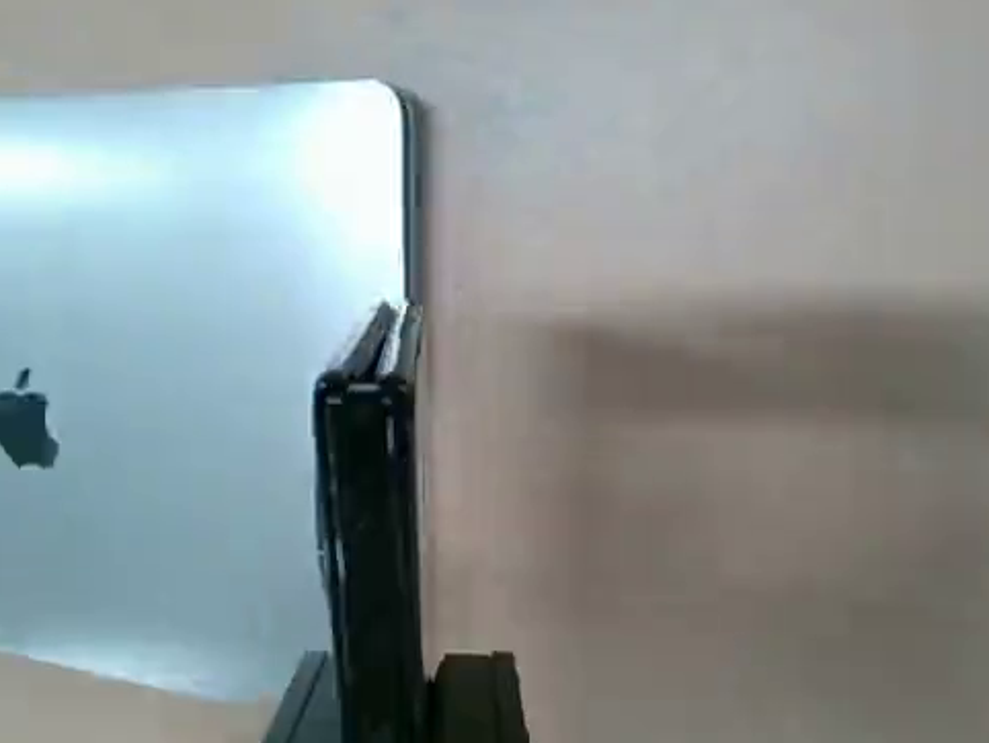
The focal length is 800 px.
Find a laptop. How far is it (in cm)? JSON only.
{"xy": [78, 304], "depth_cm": 26.7}
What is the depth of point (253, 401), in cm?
25.5
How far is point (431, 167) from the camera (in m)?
0.226
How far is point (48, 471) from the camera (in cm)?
29.1
